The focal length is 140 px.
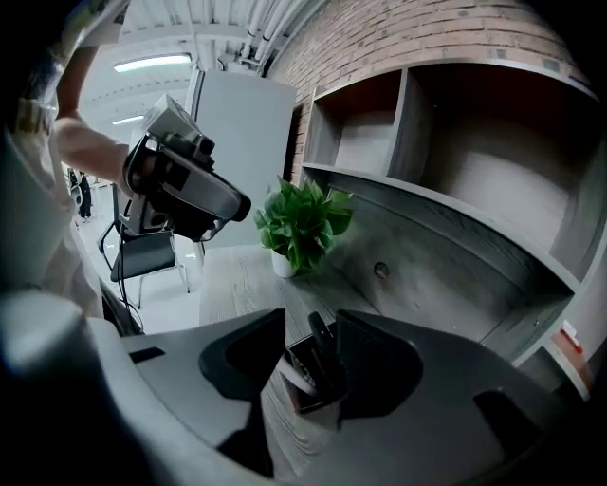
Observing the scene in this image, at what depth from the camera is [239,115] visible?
0.544 m

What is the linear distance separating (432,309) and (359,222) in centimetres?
30.5

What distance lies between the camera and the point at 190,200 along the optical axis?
0.098 metres

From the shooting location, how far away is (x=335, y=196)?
296 mm

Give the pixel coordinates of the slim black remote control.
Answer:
(322, 345)

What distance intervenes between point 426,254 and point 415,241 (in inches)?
1.50

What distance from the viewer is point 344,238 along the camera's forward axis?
1.626 feet

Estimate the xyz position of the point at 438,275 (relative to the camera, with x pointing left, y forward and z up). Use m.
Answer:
(-0.280, 0.238, -0.072)

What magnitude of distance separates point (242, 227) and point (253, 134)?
0.540 meters

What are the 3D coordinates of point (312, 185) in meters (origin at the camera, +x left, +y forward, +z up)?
(-0.013, 0.305, 0.124)

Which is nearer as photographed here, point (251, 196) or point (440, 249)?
point (440, 249)

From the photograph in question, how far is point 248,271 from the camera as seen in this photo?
1.457ft

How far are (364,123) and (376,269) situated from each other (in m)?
0.442

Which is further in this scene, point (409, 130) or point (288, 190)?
point (288, 190)

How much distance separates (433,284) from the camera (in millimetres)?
247

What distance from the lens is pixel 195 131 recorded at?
0.408ft

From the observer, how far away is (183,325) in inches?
31.93

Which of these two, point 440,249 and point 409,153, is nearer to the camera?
point 409,153
